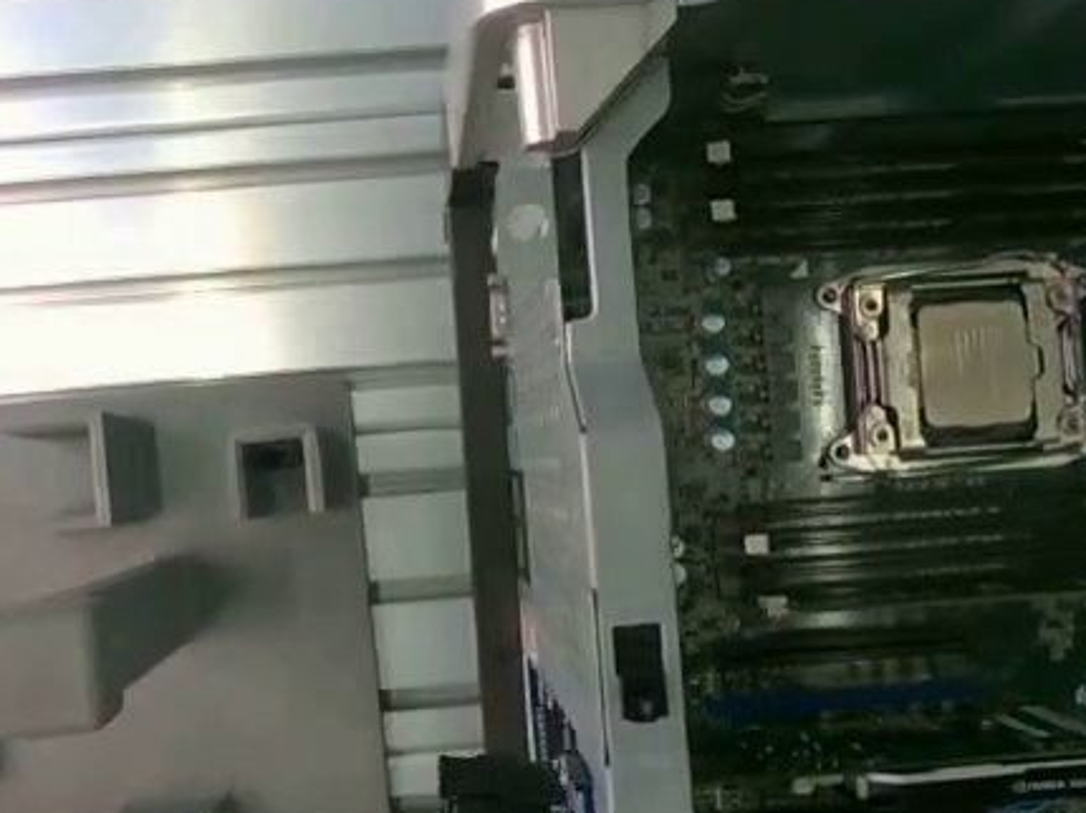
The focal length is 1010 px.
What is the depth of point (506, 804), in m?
0.147
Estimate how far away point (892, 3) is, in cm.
25.8
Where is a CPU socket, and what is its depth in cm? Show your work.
Position in the image: (960, 349)
Opposite edges: (847, 372), (1081, 357)
Span in pixels = sqrt((1081 - 847)^2 + (372 - 357)^2) = 234 px
Actual span ≈ 8.5 cm
Distance = focal length * actual span / span in pixels = 1010 * 8.5 / 234 = 36.7 cm
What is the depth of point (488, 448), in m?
0.351
